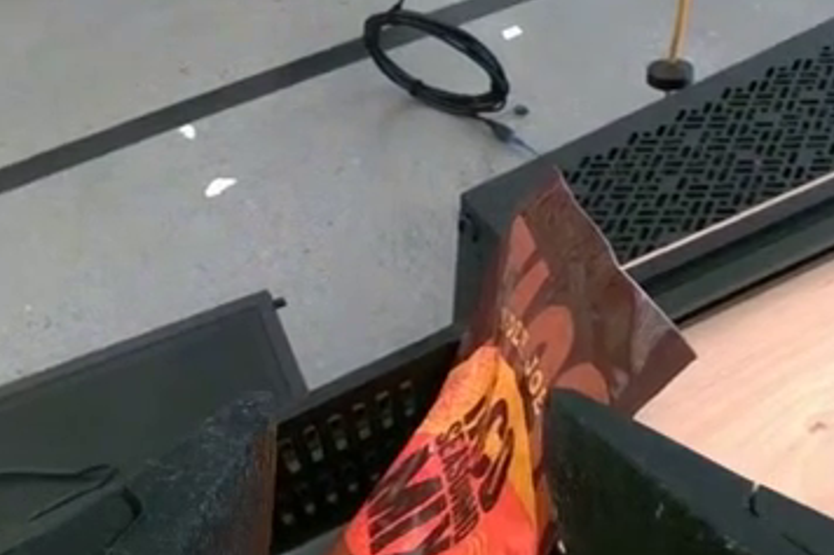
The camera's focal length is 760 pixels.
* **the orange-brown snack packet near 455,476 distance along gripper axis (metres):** 0.046
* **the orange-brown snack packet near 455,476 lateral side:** right
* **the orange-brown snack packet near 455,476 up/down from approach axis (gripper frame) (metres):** 0.041 down
